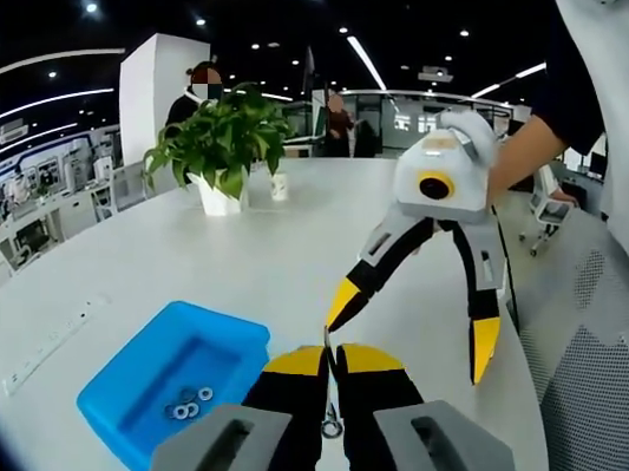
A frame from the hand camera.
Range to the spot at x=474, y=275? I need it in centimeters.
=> 15.6 cm
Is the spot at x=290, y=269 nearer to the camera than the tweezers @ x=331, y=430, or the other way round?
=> the tweezers @ x=331, y=430
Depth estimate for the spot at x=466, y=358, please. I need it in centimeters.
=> 19.5 cm
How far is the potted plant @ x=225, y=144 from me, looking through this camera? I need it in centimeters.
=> 45.3 cm
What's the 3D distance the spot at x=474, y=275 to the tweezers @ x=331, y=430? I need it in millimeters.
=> 164 mm
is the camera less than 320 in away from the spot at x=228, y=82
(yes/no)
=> yes
